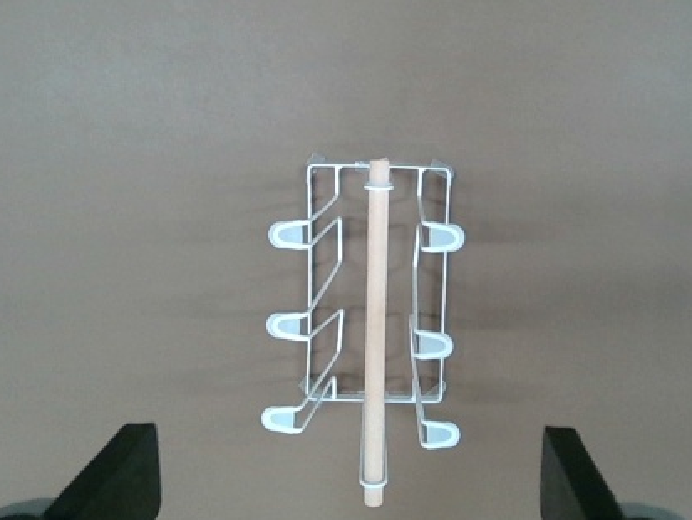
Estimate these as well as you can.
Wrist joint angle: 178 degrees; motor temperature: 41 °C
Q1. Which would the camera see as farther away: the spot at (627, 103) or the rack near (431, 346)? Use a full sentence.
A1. Of the spot at (627, 103) and the rack near (431, 346), the more remote from the camera is the spot at (627, 103).

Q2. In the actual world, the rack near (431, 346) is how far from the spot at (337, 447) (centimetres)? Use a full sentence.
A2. Going straight from the rack near (431, 346) to the spot at (337, 447) covers 24.1 cm.

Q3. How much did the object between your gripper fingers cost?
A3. I can't tell its price from the photo.

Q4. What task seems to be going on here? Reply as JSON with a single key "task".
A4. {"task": "positioning the open gripper over a rack, possibly to pick it up"}

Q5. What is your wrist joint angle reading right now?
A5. My wrist joint angle reads 178 degrees.

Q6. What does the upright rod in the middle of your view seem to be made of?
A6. Light-coloured wood

